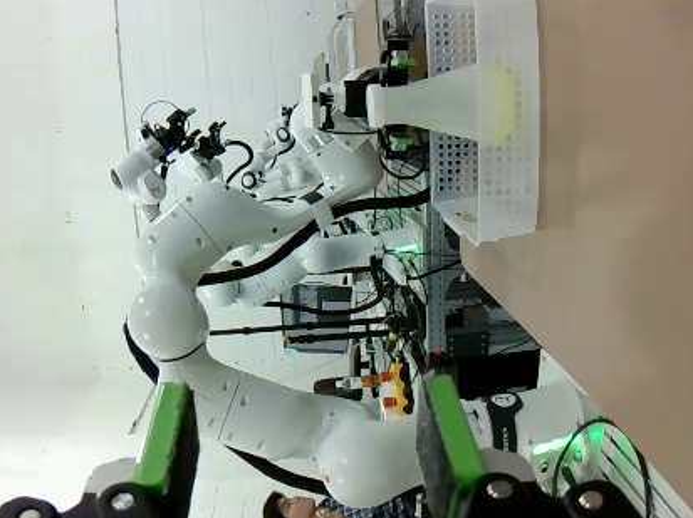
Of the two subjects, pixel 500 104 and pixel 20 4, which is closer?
pixel 500 104

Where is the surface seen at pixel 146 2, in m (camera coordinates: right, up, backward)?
(-1.431, 1.888, -4.028)

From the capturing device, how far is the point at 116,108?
164.88 inches

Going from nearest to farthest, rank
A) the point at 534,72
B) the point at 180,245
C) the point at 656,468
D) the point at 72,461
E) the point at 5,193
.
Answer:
the point at 656,468 < the point at 534,72 < the point at 180,245 < the point at 72,461 < the point at 5,193

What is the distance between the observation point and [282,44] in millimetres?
4318

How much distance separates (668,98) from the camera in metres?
0.40

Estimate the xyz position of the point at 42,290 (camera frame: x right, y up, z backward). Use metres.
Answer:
(-2.408, -0.265, -4.441)

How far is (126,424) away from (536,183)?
166.84 inches

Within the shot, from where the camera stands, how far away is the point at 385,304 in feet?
8.58

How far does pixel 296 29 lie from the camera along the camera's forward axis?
430.4cm

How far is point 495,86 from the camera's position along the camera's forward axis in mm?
616

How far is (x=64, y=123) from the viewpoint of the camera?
413.6 centimetres

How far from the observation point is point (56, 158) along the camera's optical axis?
419.1 cm

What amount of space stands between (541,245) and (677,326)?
10.51 inches

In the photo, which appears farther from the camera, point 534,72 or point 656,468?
point 534,72

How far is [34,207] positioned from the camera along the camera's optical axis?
13.960 ft

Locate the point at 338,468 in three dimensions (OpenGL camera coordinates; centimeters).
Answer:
(-0.7, -27.7, -77.7)

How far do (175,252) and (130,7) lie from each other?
3.93m

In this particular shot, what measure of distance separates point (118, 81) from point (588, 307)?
4263mm

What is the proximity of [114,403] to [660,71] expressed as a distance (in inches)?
186.13

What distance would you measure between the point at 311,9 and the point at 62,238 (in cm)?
259.3

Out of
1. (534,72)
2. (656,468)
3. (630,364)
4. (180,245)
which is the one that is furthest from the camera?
(180,245)

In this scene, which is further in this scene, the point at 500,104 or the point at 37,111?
the point at 37,111
